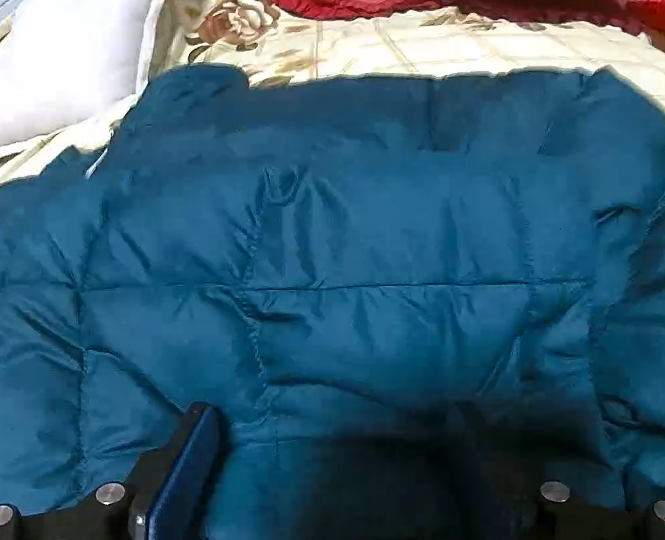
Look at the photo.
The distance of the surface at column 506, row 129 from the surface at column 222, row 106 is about sixteen centimetres.
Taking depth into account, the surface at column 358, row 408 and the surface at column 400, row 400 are one centimetre apart.
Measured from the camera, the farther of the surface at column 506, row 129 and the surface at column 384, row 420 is the surface at column 506, row 129.
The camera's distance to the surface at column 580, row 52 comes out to thirty-seven centimetres.
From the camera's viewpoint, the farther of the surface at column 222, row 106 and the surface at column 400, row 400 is the surface at column 222, row 106.
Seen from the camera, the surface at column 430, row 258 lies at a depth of eleven centimetres.
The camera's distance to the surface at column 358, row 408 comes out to ten centimetres.
